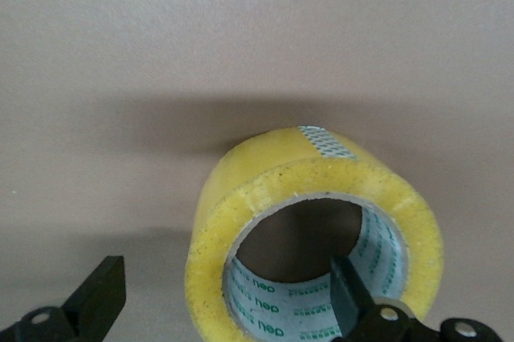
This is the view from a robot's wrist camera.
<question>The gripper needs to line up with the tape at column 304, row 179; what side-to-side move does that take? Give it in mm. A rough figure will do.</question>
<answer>30 mm to the right</answer>
